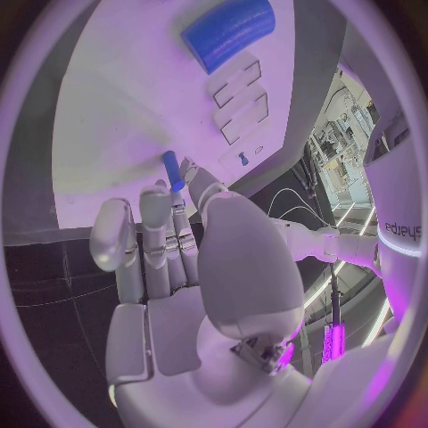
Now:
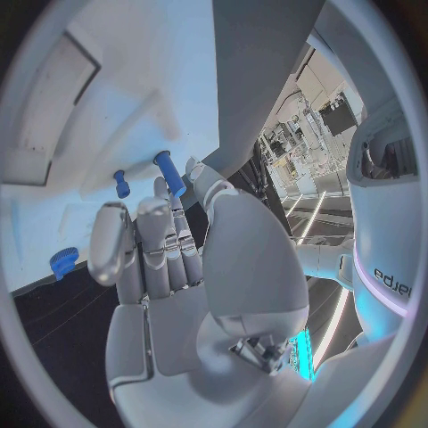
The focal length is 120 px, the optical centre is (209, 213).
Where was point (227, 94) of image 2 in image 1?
[290, 117]
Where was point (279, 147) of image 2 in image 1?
[330, 148]
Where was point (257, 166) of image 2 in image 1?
[307, 166]
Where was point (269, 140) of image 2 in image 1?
[319, 140]
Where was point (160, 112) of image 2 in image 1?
[264, 128]
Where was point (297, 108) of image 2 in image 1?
[345, 105]
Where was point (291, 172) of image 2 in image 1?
[342, 176]
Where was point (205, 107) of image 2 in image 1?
[280, 125]
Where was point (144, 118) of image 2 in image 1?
[258, 129]
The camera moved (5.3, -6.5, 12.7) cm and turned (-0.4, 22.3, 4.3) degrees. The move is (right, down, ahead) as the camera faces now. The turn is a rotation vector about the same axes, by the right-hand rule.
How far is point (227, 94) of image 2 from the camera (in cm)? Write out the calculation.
Same point in image 1: (290, 117)
Lens distortion: too large to triangulate
Depth ≈ 11.0 cm
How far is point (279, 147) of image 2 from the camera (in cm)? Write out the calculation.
Same point in image 1: (330, 148)
Lens distortion: too large to triangulate
Depth ≈ 291.0 cm
